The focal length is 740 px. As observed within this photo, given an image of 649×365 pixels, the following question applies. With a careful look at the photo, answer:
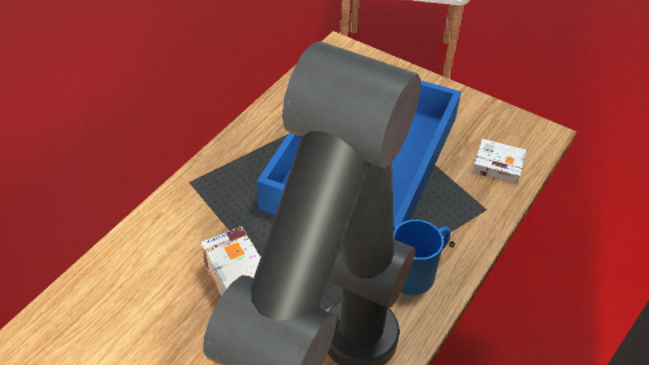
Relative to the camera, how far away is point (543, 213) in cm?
242.1

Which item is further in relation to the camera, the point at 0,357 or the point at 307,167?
the point at 0,357

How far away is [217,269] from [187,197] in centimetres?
22.9

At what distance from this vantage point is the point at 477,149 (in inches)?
57.38

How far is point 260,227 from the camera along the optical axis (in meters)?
1.308

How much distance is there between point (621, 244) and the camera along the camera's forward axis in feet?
7.689

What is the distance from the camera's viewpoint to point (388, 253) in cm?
93.2

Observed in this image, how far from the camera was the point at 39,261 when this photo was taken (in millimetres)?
2229

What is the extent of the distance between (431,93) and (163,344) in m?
0.714

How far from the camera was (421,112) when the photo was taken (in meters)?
1.519

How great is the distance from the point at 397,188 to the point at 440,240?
214mm

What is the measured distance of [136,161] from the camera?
8.286 feet

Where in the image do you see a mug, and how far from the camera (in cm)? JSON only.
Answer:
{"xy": [425, 247], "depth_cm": 123.9}

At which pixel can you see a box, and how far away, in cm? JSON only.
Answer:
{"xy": [499, 161], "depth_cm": 140.1}

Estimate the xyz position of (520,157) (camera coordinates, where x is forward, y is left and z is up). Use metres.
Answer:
(1.410, -0.371, 0.047)

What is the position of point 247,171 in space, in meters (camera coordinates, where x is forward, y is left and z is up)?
(1.400, 0.147, 0.021)

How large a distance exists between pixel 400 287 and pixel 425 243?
0.745ft
